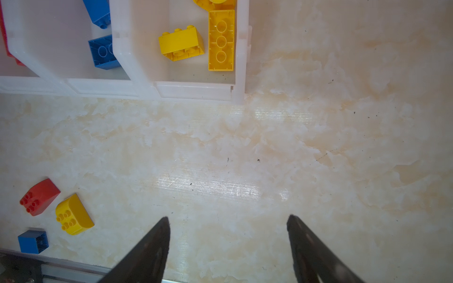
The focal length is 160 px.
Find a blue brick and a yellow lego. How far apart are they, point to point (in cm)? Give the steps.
Blue brick: at (101, 47), depth ≈ 21.2 cm
Yellow lego: at (73, 216), depth ≈ 26.6 cm
Difference across the image ≈ 25.5 cm
Depth difference = 26.6 - 21.2 = 5.4 cm
Distance = √(difference across the image² + depth difference²) = √(25.5² + 5.4²) = 26.1 cm
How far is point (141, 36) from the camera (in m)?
0.163
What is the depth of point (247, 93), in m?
0.222
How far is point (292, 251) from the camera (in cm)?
8.9
